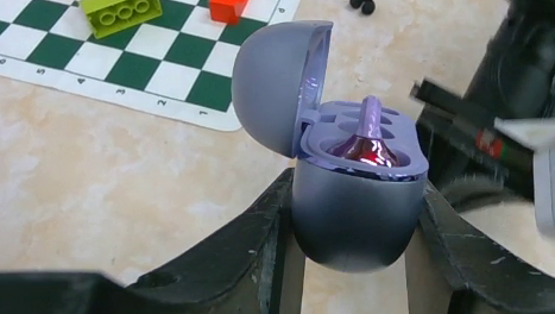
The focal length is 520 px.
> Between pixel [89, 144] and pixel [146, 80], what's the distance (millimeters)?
73 millimeters
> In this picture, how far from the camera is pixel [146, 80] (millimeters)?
459 millimeters
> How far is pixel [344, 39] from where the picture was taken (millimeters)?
480 millimeters
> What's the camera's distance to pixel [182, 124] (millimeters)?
435 millimeters
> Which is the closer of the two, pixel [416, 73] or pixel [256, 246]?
Pixel [256, 246]
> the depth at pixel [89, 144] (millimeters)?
429 millimeters
